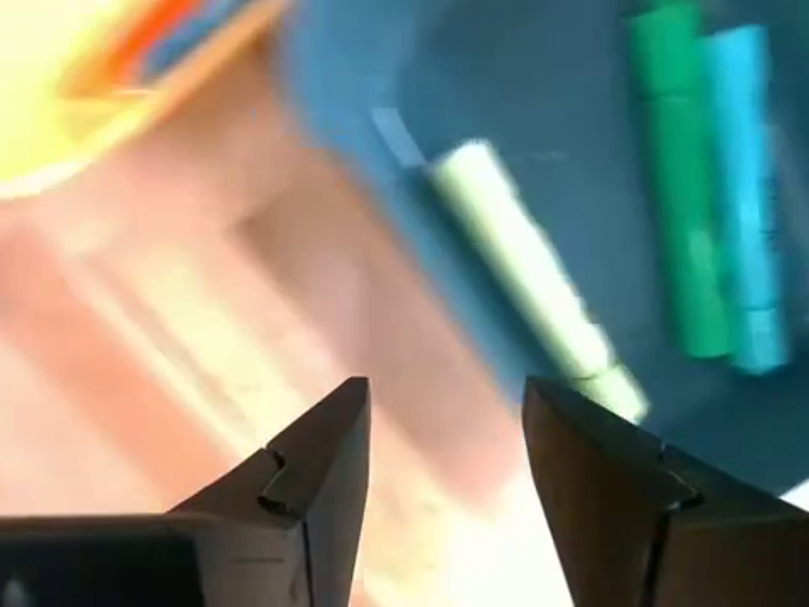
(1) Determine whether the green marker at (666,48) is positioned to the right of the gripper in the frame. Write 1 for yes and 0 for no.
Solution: 1
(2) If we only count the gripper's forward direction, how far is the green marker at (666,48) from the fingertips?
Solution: 87 mm
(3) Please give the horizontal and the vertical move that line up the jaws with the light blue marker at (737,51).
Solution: 90 mm to the right, then 69 mm up
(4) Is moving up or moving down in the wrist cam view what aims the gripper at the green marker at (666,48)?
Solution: up
